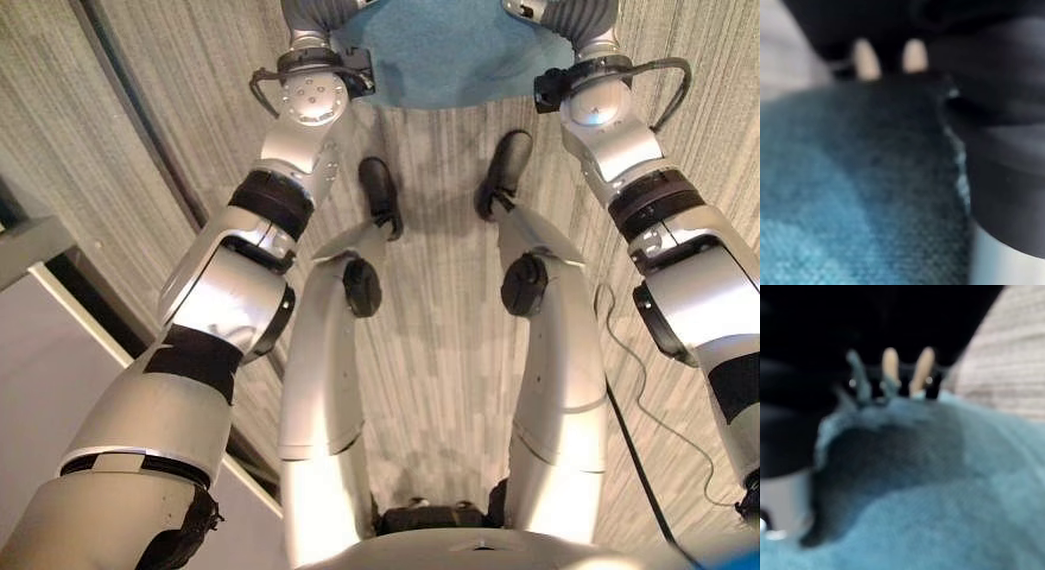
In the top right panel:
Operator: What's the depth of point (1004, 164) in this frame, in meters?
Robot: roughly 0.064 meters
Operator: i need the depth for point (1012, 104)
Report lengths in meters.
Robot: roughly 0.062 meters
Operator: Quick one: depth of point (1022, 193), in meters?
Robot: roughly 0.064 meters
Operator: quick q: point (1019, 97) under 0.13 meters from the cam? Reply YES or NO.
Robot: YES
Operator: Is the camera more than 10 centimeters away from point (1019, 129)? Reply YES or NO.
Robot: NO
